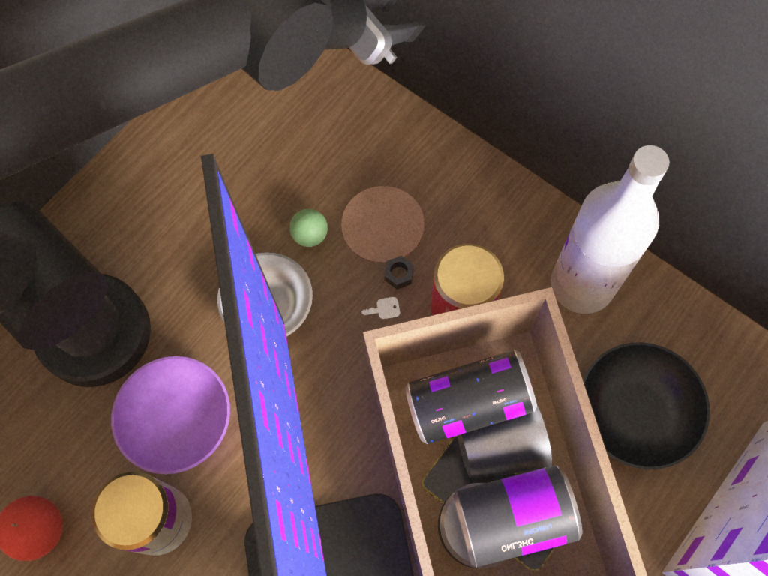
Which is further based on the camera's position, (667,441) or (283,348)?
(667,441)

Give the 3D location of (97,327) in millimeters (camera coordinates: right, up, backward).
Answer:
(-305, -42, -925)

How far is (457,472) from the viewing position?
941 mm

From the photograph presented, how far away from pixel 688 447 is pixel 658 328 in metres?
0.144

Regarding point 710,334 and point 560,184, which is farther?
point 560,184

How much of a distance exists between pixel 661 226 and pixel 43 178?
769 mm

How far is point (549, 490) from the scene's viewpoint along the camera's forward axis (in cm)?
82.0

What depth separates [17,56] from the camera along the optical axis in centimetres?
88.7

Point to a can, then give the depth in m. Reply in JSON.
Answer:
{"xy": [470, 397], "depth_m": 0.858}

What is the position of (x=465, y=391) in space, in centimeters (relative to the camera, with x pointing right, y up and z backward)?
(8.1, -10.3, -86.0)

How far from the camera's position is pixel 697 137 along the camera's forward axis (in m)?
0.929

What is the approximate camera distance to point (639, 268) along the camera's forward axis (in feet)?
3.375

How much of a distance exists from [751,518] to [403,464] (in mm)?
313

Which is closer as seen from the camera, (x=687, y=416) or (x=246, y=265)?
(x=246, y=265)

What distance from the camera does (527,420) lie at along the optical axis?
89.0 centimetres

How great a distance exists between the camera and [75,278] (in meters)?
0.795

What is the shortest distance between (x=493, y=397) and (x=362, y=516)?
0.202 metres

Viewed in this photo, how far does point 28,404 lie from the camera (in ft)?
3.243
